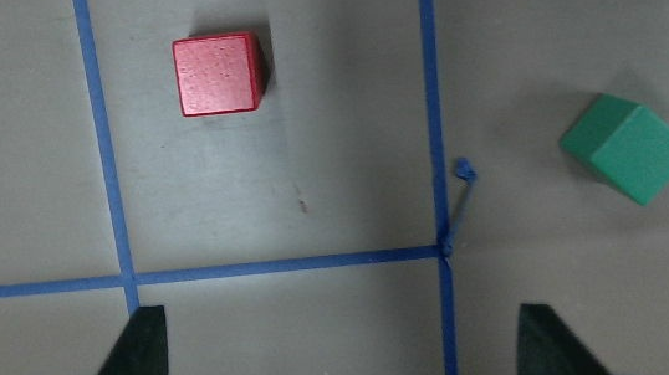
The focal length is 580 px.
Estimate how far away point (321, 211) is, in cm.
42.7
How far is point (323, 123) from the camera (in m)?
0.42
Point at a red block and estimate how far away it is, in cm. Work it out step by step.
Pixel: (219, 67)
Opposite edges: (215, 34), (224, 112)
Apparent span = √((224 − 215)² + (112 − 34)²) = 79 px
Real span ≈ 4.9 cm
Distance = focal length × real span ÷ apparent span = 580 × 4.9 ÷ 79 = 36.0 cm
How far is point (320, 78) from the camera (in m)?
0.41
